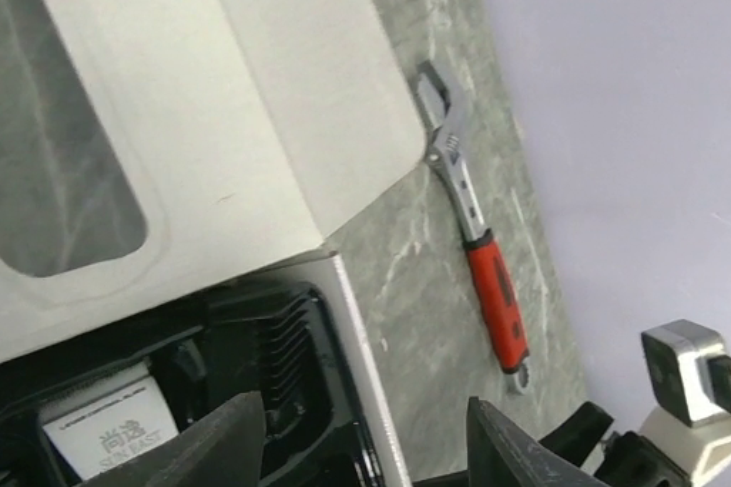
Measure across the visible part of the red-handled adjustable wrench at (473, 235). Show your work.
Real size ≈ 24.5 cm
Opposite edges: (429, 63), (513, 388)
Size in pixels = √((513 - 429)² + (388 - 63)²) = 336 px
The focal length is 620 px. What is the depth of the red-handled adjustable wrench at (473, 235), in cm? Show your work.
Depth = focal length · real size / size in pixels = 620 · 24.5 / 336 = 45.2 cm
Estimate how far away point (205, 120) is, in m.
0.215
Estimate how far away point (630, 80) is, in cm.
50.7
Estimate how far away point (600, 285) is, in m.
0.608
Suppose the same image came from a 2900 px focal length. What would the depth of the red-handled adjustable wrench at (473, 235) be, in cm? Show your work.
Depth = focal length · real size / size in pixels = 2900 · 24.5 / 336 = 211.5 cm
